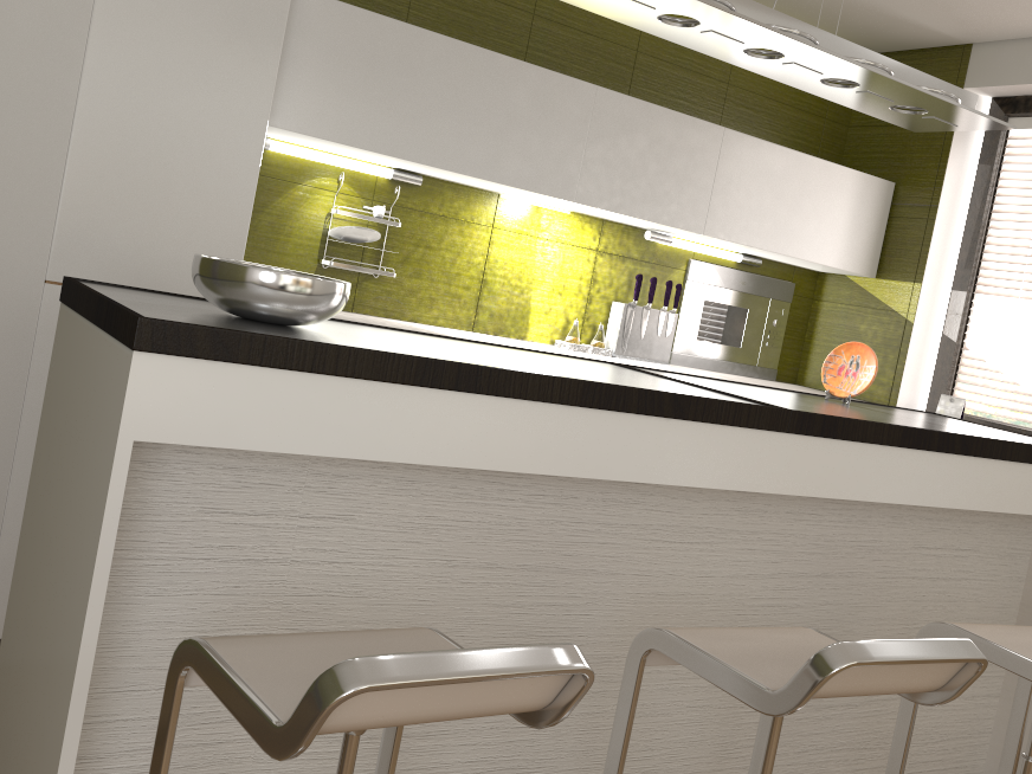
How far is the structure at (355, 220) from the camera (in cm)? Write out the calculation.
Edges: (344, 172), (344, 271)
Physical size ≈ 35.3 cm
Size in the image = 271 - 172 = 99 px
Focal length ≈ 1050 px
Distance from the camera = focal length · physical size / size in the image = 1050 · 35.3 / 99 = 374.4 cm
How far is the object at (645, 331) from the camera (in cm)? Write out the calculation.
Edges: (607, 326), (675, 336)
Physical size ≈ 28.5 cm
Size in the image = √((675 - 607)² + (336 - 326)²) = 69 px
Distance from the camera = focal length · physical size / size in the image = 1050 · 28.5 / 69 = 433.7 cm
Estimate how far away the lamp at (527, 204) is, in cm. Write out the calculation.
Edges: (500, 201), (570, 212)
Physical size ≈ 27.8 cm
Size in the image = √((570 - 500)² + (212 - 201)²) = 71 px
Distance from the camera = focal length · physical size / size in the image = 1050 · 27.8 / 71 = 411.1 cm
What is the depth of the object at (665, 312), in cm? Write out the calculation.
Edges: (668, 281), (661, 337)
Physical size ≈ 23.5 cm
Size in the image = √((668 - 661)² + (337 - 281)²) = 56 px
Distance from the camera = focal length · physical size / size in the image = 1050 · 23.5 / 56 = 440.6 cm
